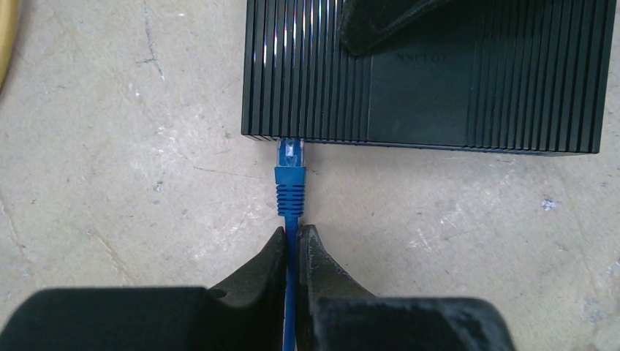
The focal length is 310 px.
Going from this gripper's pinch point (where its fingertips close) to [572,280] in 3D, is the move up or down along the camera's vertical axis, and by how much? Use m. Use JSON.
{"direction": "down", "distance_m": 0.025}

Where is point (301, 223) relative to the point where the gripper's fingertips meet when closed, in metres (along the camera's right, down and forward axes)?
(0.001, -0.002, 0.005)

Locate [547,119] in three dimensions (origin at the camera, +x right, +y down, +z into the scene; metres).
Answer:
(0.091, -0.023, 0.121)

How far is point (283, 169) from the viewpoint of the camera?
13.4cm

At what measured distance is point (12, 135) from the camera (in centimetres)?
15.8

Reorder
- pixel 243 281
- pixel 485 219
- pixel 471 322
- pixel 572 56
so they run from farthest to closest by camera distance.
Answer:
pixel 485 219 > pixel 572 56 > pixel 243 281 > pixel 471 322

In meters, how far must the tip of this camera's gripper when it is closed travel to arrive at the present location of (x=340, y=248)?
0.023

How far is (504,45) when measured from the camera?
12.0 cm

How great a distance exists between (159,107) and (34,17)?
0.076 metres

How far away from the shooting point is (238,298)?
66 mm

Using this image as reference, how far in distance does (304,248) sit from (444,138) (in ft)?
0.226

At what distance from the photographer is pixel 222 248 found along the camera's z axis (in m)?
0.156

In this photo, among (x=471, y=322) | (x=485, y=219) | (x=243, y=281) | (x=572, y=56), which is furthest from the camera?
(x=485, y=219)

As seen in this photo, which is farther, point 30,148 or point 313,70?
point 30,148

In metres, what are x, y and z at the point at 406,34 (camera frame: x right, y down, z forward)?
(0.035, -0.055, 0.120)

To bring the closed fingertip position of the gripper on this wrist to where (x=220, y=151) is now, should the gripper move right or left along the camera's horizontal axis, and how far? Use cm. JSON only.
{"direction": "left", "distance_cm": 3.8}

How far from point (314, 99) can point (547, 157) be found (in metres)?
0.114

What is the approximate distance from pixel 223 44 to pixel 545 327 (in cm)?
20.8

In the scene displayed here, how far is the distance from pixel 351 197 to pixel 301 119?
48mm

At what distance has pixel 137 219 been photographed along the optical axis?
15.7 centimetres

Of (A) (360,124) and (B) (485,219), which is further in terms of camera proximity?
(B) (485,219)

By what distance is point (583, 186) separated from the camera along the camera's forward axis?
0.147m

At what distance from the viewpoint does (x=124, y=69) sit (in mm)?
153

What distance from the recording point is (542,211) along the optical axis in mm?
148

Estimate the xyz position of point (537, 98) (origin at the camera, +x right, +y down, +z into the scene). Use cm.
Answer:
(8.7, -3.1, 12.1)

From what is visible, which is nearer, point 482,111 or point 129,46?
point 482,111

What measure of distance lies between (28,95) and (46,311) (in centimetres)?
18.0
